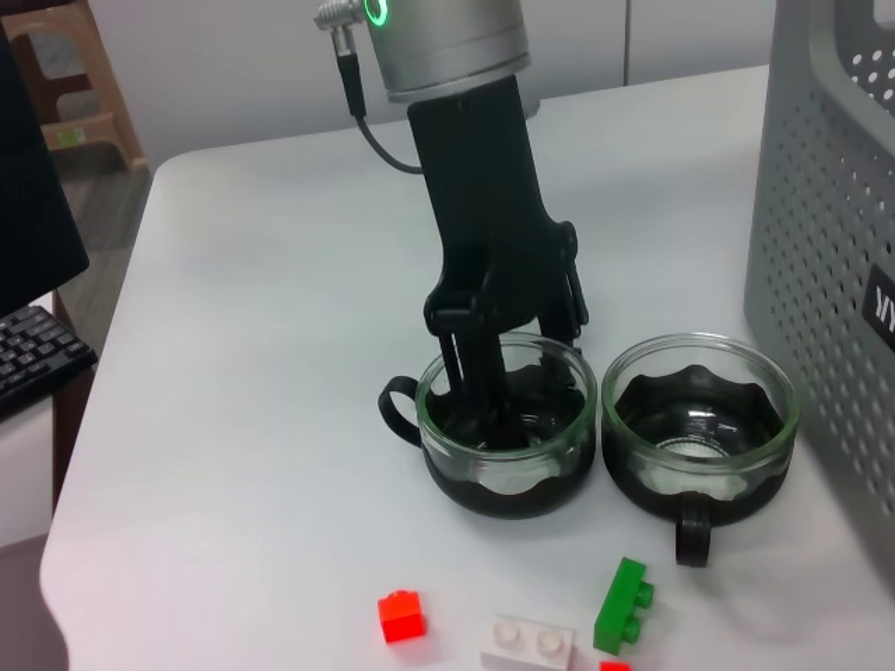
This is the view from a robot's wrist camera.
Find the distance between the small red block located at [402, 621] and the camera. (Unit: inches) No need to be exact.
Roughly 12 inches.

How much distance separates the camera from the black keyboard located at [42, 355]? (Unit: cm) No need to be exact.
Roughly 76 centimetres.

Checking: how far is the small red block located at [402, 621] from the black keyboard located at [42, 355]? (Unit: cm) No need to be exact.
Roughly 58 centimetres.

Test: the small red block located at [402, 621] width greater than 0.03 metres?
No.

